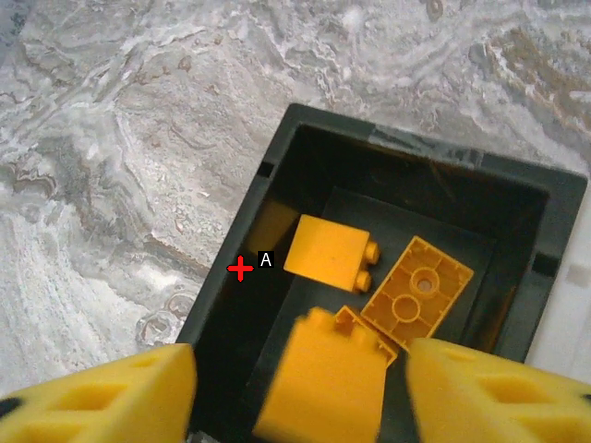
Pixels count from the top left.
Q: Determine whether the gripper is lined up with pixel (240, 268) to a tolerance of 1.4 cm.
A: no
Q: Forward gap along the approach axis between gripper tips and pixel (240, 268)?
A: 6.7 cm
